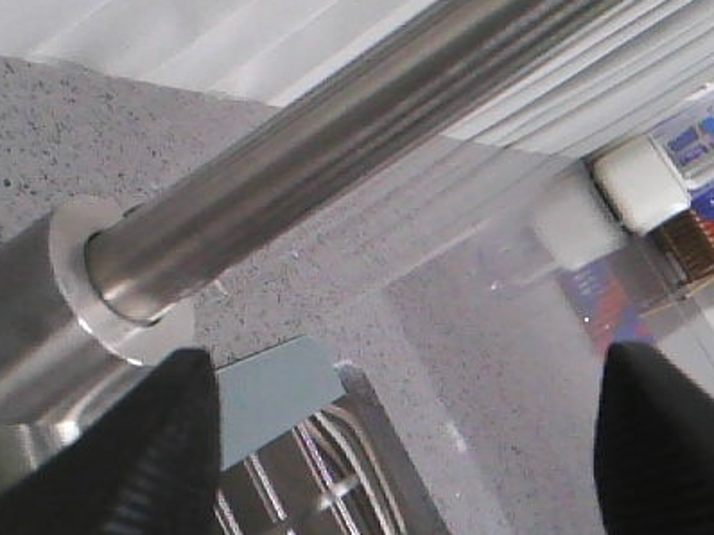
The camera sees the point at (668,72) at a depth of 50.9in.
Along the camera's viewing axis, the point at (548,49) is 6.1in out.
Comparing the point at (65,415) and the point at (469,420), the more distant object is the point at (469,420).
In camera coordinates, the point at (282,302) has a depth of 17.1in.
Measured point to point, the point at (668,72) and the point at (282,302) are 41.1in apart.
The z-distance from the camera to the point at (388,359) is 20.2in.
